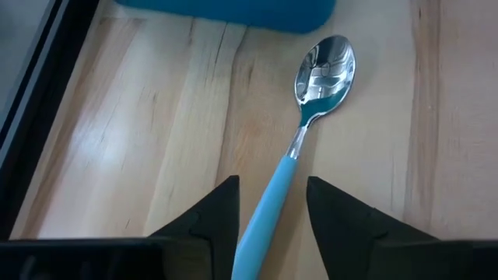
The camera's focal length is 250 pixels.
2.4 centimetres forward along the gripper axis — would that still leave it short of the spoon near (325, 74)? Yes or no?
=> Yes
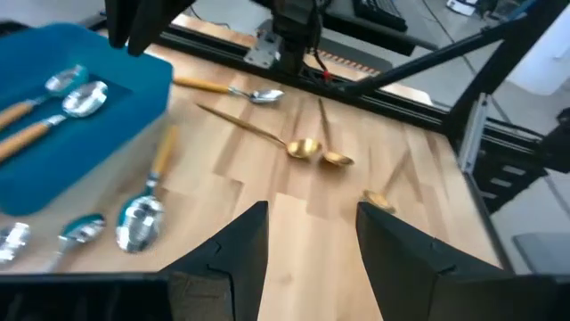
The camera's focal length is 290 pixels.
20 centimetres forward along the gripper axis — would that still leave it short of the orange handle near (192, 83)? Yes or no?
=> Yes
